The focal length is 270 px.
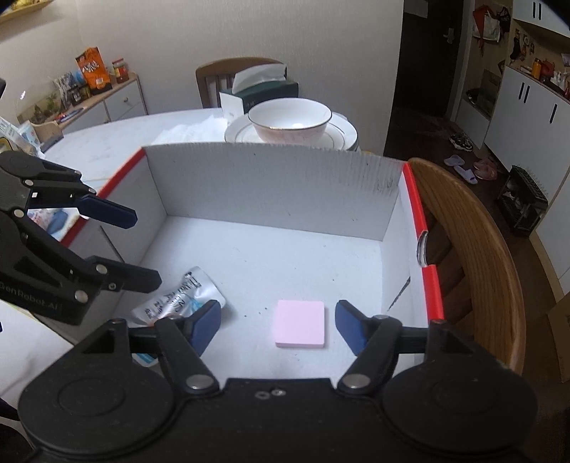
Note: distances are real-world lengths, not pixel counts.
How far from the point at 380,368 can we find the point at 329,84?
4.160ft

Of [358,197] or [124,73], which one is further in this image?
[124,73]

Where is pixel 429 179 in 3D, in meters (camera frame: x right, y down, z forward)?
(0.241, -0.103, 0.372)

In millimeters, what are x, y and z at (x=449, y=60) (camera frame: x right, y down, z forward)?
(1760, -1897, 1823)

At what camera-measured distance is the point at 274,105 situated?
363 mm

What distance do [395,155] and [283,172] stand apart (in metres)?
1.856

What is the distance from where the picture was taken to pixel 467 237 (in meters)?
0.300

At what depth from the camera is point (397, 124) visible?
216.7 cm

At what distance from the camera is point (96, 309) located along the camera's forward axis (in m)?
0.209

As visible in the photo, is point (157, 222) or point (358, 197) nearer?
point (358, 197)

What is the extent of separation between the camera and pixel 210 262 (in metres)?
0.280

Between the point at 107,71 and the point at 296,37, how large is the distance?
90.6 centimetres

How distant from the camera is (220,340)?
8.76 inches

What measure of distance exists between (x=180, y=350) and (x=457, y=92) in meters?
3.130

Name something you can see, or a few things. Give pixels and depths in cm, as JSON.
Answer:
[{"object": "round white worktop", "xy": [118, 139], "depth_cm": 53.6}, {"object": "white box", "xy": [270, 199], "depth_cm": 27.9}, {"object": "tissue box", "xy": [265, 90], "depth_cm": 45.4}, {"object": "bowl", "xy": [290, 119], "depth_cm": 36.6}]

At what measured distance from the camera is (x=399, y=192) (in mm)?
231

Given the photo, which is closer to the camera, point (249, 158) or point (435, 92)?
point (249, 158)

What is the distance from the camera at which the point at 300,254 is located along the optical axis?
283 millimetres
